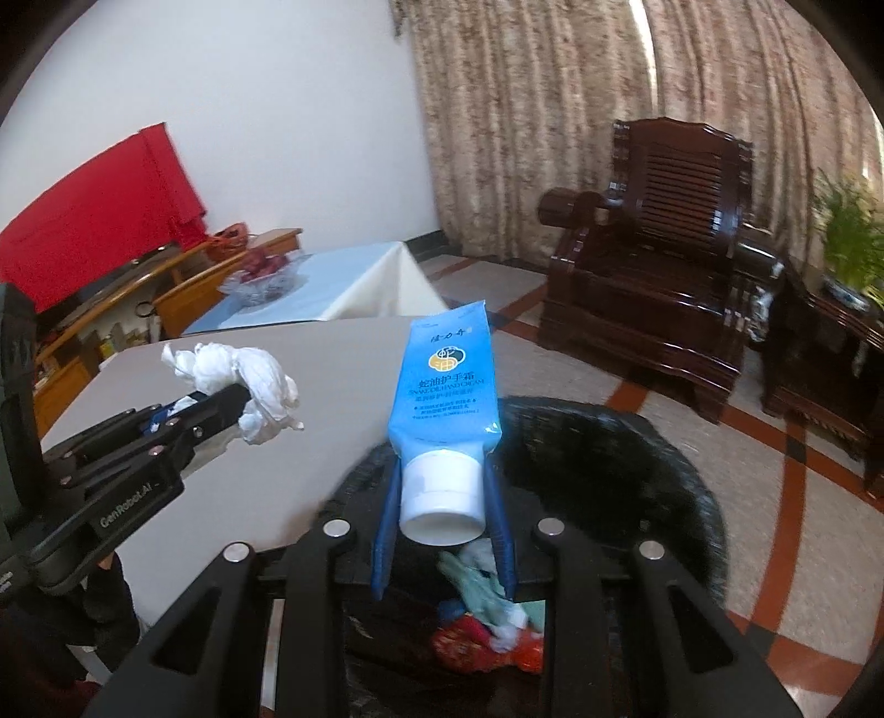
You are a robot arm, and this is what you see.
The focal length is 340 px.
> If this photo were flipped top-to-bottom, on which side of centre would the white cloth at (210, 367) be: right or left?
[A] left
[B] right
[A]
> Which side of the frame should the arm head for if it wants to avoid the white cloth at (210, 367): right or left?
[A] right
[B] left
[A]
